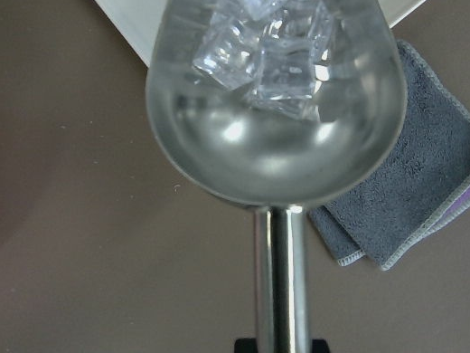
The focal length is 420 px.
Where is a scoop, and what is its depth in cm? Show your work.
Location: (275, 165)
Edge pixels: (155, 135), (397, 135)
Apparent size = 397 - 155 = 242 px
True size ≈ 8.7 cm
Distance = focal length × true size / apparent size = 420 × 8.7 / 242 = 15.1 cm
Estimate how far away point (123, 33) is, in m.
0.305
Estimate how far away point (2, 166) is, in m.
0.308
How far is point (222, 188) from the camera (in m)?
0.138
